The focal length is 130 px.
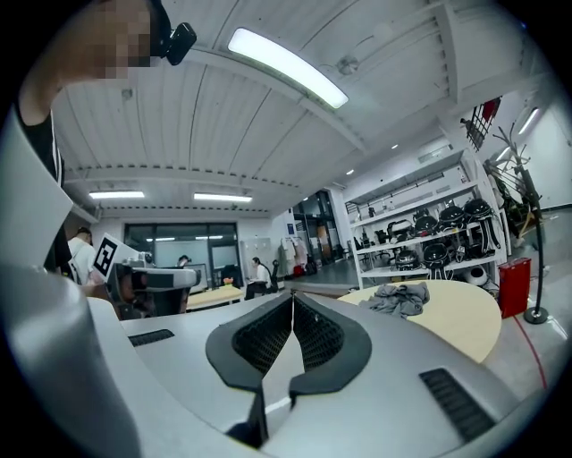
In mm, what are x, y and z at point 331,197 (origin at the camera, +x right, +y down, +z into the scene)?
(2170, -1696, 7190)

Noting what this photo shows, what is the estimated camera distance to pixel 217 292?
1799 millimetres

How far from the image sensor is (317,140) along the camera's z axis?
79.21 inches

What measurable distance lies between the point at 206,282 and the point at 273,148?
8.262 feet

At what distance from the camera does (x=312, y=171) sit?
2.914 metres

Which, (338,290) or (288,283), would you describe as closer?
(338,290)

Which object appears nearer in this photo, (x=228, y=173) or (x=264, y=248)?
(x=228, y=173)

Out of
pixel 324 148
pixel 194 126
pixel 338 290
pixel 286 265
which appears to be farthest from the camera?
pixel 286 265

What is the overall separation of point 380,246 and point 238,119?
2522mm

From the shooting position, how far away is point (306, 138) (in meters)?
1.926

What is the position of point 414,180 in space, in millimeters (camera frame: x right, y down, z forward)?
(1808, -705, 1522)

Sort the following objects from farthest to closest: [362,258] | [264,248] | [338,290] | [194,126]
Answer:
[362,258], [264,248], [338,290], [194,126]

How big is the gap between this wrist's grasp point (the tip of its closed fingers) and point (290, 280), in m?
4.610

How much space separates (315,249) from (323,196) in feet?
9.819

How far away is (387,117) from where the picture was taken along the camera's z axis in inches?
59.61

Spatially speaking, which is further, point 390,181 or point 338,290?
point 338,290

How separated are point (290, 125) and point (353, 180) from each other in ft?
22.390

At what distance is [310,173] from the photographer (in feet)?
9.863

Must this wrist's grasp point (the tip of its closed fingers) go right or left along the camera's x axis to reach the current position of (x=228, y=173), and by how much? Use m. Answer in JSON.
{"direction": "left", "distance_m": 1.229}

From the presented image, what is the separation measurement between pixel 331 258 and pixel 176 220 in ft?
21.110

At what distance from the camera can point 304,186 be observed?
3.425m

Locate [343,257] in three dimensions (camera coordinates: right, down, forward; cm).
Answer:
(276.2, 156.1, 685.1)

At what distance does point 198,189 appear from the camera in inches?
104.72

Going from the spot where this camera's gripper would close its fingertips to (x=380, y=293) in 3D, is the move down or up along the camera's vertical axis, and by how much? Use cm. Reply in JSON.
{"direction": "down", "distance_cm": 36.6}

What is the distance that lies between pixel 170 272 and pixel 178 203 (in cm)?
404.8

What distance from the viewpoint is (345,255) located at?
6909 millimetres

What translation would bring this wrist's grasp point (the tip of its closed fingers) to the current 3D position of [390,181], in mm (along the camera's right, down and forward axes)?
(1321, -680, 1413)
